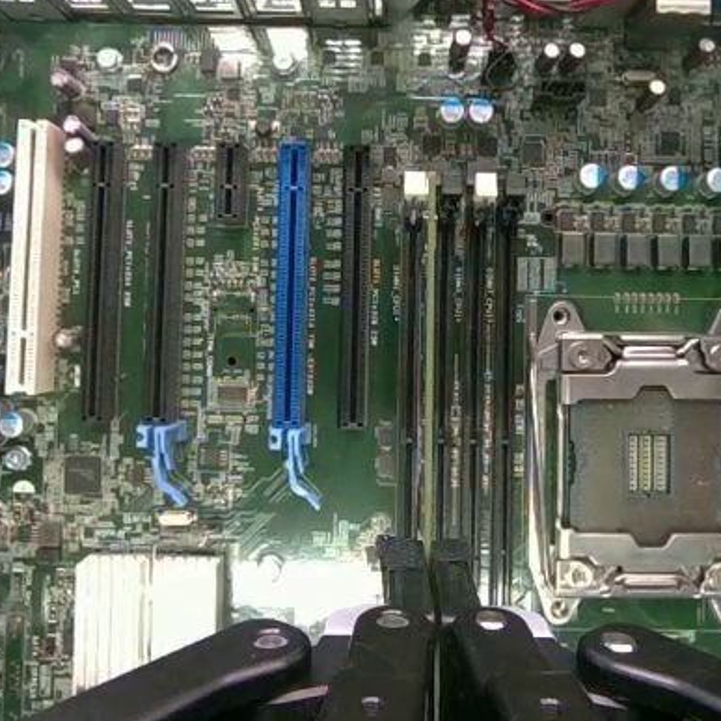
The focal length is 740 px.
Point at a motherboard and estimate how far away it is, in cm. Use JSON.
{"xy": [537, 293], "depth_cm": 24.2}
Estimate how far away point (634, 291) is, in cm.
24.2
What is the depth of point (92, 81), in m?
0.245
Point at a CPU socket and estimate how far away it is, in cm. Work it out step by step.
Position in the image: (649, 470)
Edges: (651, 597), (657, 334)
Span in pixels = √((657 − 651)² + (597 − 334)²) = 263 px
Actual span ≈ 8.4 cm
Depth = focal length × actual span / span in pixels = 740 × 8.4 / 263 = 23.6 cm
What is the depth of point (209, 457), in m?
0.238
